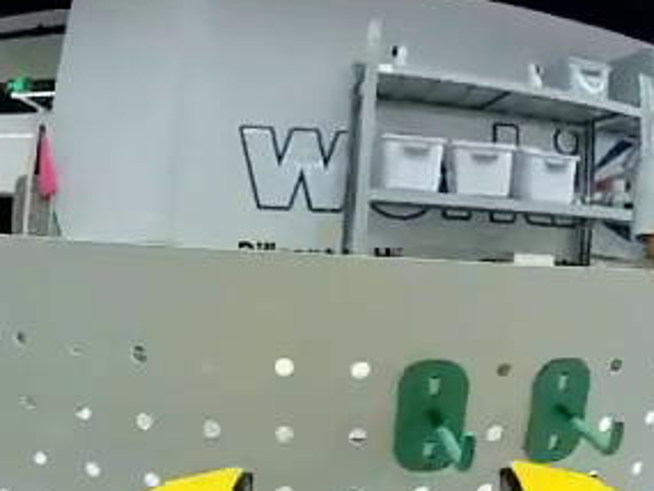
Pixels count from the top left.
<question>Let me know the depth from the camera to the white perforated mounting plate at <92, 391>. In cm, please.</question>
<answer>Around 16.0cm</answer>
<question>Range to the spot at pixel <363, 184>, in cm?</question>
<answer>Around 205.6cm</answer>
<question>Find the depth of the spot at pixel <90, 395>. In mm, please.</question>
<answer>Around 160mm</answer>
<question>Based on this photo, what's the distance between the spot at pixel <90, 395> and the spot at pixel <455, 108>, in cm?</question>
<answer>Around 275.4cm</answer>
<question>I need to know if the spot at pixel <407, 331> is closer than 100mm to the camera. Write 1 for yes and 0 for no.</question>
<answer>0</answer>
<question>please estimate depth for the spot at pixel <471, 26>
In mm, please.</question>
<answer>Around 2632mm</answer>
